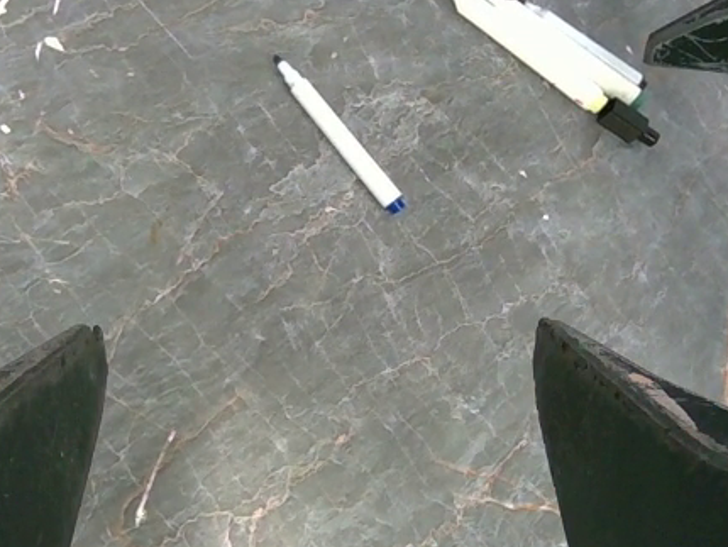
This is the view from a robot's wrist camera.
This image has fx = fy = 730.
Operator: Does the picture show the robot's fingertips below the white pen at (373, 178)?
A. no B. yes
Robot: B.
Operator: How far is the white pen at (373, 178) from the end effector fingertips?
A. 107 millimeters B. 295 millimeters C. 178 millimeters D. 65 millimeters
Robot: C.
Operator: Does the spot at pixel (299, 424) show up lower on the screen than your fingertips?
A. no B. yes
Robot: B.
